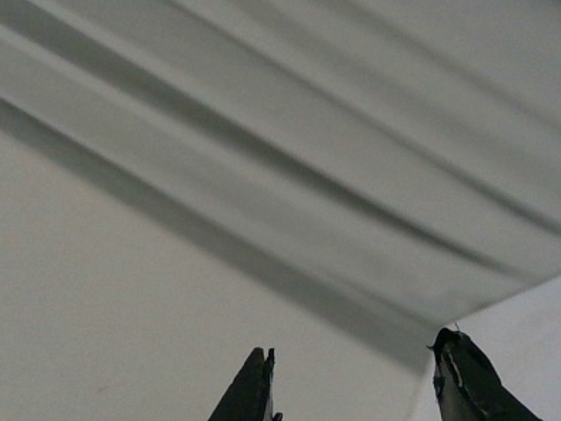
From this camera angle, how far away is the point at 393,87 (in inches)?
21.48

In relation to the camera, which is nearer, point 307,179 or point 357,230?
point 307,179

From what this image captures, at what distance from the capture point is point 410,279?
837mm

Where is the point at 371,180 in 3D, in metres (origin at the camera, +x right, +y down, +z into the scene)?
(0.109, -0.036, 0.681)

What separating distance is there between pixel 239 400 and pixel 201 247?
2.613 ft

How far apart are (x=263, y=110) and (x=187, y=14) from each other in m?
0.133

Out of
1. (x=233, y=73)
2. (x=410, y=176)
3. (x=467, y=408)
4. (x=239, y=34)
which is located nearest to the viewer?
(x=467, y=408)

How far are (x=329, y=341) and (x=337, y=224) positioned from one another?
189 millimetres

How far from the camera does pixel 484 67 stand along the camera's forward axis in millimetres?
494

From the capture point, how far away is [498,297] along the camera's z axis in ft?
2.553

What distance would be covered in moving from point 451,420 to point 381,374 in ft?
2.650

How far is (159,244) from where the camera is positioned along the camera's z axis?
2.815 ft

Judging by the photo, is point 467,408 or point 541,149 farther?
point 541,149

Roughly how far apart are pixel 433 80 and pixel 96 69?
1.304 feet

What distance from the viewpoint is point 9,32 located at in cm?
68.5

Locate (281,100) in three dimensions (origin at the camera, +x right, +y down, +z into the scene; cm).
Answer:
(0.2, -11.7, 61.1)

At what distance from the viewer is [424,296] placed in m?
0.855

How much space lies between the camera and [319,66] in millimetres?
552

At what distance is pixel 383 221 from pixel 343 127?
18.0 centimetres

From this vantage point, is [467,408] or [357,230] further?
[357,230]

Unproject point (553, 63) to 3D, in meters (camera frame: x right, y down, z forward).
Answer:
(0.224, -0.121, 0.467)

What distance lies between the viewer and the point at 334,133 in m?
0.629

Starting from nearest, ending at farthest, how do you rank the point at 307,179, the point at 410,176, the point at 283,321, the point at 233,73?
the point at 233,73
the point at 410,176
the point at 307,179
the point at 283,321
